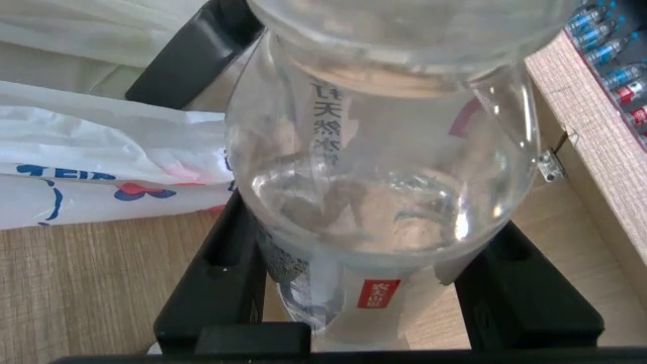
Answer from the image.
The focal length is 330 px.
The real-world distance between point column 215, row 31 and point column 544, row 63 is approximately 214 millimetres.
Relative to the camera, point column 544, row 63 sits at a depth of 212 millimetres.
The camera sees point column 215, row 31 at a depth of 203 millimetres.
